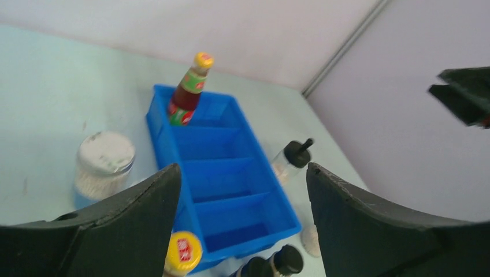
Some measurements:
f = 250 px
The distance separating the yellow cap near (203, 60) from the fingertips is 12.6 inches.
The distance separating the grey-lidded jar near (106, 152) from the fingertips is 7.8 inches.
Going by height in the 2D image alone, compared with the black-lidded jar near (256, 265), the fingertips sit higher.
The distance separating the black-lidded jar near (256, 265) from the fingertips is 9.1 inches.
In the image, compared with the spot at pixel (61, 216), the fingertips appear higher.
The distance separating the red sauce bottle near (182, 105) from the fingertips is 13.8 inches.
